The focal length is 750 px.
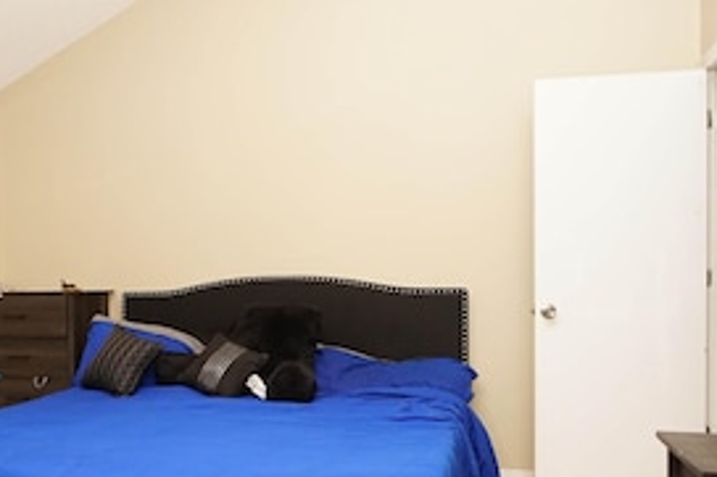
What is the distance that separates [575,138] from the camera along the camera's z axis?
373 centimetres

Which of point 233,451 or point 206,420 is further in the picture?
point 206,420

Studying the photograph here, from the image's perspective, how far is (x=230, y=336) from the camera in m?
3.74

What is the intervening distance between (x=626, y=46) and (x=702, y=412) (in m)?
1.79

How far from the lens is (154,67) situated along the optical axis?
4361 millimetres

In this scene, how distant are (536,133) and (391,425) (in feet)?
5.68

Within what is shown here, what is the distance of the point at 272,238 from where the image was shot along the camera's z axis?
418 cm

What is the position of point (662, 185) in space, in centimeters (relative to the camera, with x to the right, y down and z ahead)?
(136, -22, 367)

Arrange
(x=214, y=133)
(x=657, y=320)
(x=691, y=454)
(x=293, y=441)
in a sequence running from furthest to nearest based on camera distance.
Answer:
(x=214, y=133), (x=657, y=320), (x=293, y=441), (x=691, y=454)

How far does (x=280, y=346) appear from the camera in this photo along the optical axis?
3639mm

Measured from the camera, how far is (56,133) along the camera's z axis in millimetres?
4482

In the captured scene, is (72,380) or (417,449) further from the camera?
(72,380)

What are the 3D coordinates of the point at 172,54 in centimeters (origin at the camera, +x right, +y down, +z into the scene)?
(-110, -106, 434)

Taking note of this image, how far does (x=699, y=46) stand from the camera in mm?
3890

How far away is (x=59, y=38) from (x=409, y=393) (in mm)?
2982

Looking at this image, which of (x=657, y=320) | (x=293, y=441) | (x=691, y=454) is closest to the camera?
(x=691, y=454)

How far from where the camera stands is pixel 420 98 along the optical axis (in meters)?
4.10

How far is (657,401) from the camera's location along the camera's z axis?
3610 millimetres

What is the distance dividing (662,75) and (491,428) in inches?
73.2

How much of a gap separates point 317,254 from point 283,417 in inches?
57.0

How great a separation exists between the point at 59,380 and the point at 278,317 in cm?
130

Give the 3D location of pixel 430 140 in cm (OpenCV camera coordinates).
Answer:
(35, -49, 407)

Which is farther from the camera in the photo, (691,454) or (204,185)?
(204,185)
